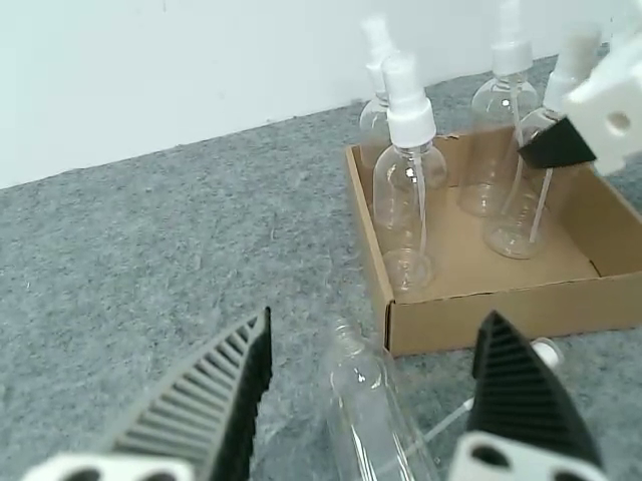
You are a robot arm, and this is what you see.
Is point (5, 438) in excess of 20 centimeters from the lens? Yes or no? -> yes
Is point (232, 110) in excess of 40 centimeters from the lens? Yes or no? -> yes
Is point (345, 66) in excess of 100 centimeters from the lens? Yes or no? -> no
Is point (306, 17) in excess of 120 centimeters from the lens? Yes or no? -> no
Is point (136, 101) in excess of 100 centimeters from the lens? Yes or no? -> no
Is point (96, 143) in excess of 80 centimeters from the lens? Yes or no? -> no
